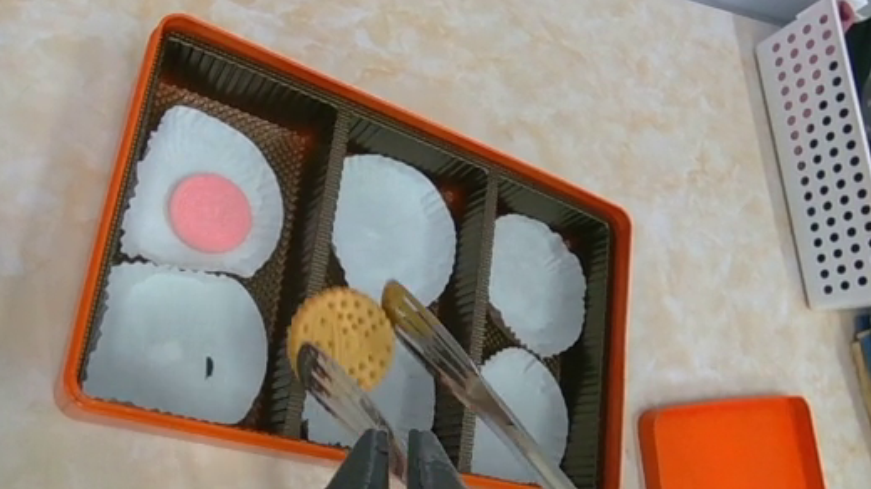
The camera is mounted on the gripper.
How far ahead of your fingertips is the tray seen at column 314, row 121, counting only the way the gripper faces in centimeters? Tell me briefly.
Around 28.9 cm forward.
how far left-right is the tray seen at column 314, row 121 relative to the hand
[centimeters] Tell me briefly.
Around 4.9 cm to the left.
